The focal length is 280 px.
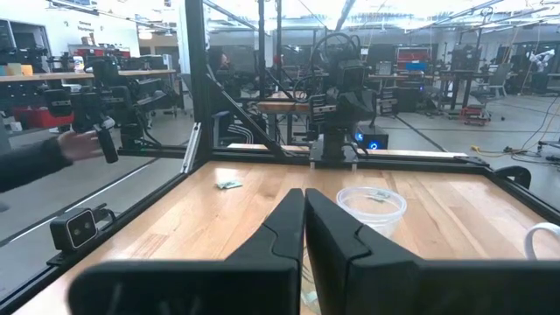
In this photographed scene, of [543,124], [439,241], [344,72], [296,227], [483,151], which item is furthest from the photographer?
[543,124]

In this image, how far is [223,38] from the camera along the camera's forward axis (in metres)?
3.23

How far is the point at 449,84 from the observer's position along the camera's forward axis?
15.184 ft

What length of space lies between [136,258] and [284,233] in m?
0.40

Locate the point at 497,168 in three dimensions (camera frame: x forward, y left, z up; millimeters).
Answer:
(654, -506, -29)

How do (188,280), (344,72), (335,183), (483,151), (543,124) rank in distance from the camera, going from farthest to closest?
(543,124), (483,151), (335,183), (344,72), (188,280)

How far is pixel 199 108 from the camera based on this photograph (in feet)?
2.52

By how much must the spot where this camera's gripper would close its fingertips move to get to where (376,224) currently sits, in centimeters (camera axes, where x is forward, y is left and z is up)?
(29.6, -12.8, -7.9)

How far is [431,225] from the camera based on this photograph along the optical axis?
18.76 inches

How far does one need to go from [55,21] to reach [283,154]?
16.964 ft

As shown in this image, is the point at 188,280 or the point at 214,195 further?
the point at 214,195

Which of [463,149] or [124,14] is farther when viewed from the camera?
[124,14]

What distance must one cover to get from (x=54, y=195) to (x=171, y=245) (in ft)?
9.25

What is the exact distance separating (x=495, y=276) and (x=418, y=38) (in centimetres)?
540.6

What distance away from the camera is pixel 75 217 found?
398 millimetres

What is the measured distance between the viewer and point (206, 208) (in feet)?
1.75

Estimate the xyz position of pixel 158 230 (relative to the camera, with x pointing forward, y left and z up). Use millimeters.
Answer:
(461, 197, -121)

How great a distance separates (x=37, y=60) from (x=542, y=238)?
4767 millimetres

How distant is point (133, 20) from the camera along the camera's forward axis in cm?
463.5

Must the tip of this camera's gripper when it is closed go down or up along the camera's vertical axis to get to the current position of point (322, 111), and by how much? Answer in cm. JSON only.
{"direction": "up", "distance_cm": 10.8}

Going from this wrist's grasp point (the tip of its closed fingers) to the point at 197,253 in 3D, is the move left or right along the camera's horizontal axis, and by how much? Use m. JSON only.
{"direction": "left", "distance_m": 0.128}

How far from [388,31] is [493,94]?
1983 millimetres

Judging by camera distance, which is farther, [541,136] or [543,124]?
[543,124]

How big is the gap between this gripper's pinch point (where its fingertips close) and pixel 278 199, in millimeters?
465

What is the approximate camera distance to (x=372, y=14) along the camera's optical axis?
4372 millimetres

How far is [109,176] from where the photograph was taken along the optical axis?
2.98 meters

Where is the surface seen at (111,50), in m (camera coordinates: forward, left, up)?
(4.364, 2.605, 1.636)
